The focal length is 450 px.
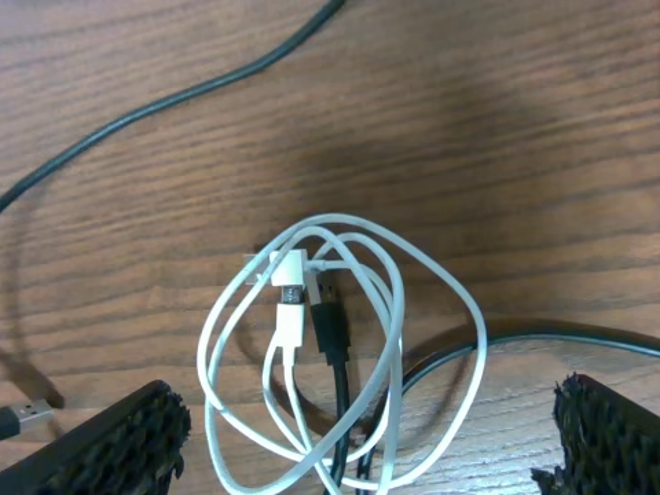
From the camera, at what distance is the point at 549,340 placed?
15.3 cm

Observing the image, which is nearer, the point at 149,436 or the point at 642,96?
the point at 149,436

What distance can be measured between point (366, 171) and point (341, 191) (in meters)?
0.013

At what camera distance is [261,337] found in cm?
18.2

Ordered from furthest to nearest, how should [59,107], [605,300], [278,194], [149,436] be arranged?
[59,107], [278,194], [605,300], [149,436]

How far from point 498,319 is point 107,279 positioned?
0.165 m

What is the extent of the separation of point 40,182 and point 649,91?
26.2 cm

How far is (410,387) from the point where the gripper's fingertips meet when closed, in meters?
0.074

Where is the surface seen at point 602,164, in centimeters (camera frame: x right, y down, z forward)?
(10.0, -3.1, 15.5)

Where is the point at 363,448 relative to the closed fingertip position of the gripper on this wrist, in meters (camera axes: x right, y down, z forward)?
(0.005, 0.039, 0.065)

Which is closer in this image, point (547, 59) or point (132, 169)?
point (547, 59)

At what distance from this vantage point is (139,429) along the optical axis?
0.082 metres

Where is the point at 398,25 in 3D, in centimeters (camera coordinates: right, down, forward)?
(2.8, -9.2, 18.2)

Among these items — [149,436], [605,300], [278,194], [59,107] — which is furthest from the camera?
[59,107]

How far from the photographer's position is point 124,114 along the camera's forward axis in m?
0.211

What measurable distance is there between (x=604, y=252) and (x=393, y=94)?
100mm

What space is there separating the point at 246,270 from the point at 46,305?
10.6cm

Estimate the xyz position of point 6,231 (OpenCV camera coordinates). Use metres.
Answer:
(-0.151, -0.007, 0.221)

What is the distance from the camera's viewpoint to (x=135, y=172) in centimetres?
20.7

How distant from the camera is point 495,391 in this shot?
0.156 metres

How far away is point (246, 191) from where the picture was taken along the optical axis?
19.1 centimetres

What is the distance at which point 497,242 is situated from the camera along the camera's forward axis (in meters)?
0.162

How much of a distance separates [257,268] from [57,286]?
10.1cm

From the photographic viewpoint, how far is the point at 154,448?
87 mm

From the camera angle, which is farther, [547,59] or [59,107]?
[59,107]

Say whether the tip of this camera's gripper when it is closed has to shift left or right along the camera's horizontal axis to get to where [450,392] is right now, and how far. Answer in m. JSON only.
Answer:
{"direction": "right", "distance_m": 0.037}

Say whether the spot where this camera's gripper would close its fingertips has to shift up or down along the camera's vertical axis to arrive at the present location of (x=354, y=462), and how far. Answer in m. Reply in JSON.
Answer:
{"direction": "down", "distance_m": 0.046}
